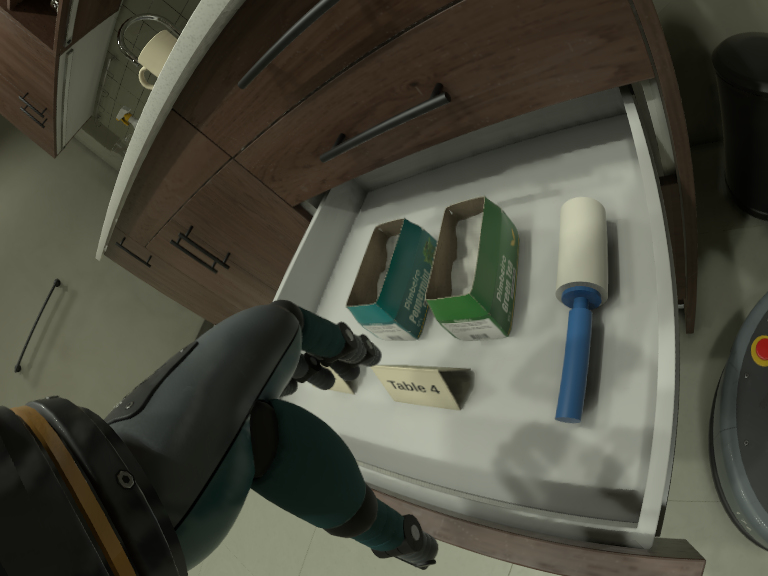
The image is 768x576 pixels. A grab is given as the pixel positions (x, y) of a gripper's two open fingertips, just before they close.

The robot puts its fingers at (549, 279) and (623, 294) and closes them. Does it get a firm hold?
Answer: Yes

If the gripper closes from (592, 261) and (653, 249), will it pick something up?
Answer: No

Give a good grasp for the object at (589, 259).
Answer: [[547, 280], [625, 297]]

